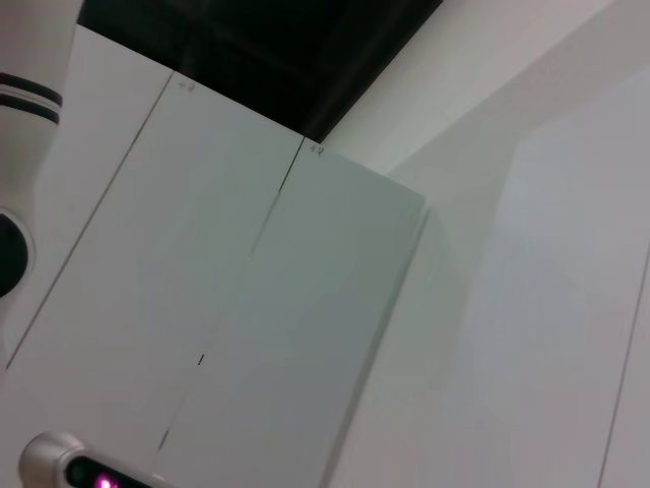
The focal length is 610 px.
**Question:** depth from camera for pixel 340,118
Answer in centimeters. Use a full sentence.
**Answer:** The camera is separated from pixel 340,118 by 301.8 centimeters.

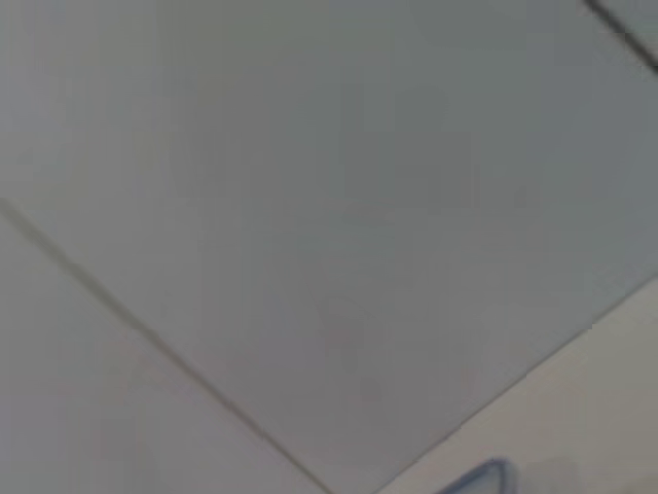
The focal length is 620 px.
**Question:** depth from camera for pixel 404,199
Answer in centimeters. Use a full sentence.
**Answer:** The camera is separated from pixel 404,199 by 41.8 centimeters.

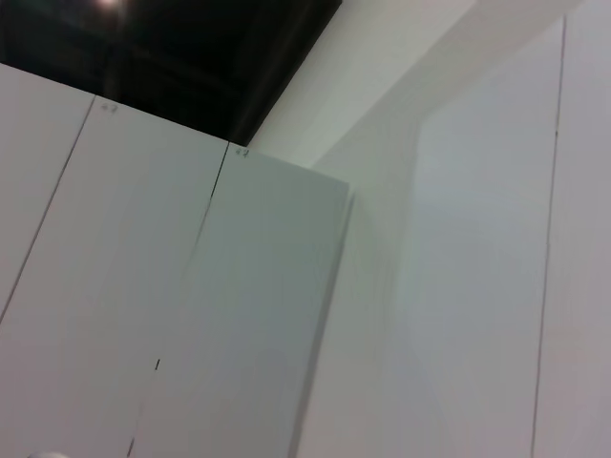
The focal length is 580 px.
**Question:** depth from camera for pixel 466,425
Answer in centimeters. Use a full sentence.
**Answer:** The camera is separated from pixel 466,425 by 76.2 centimeters.

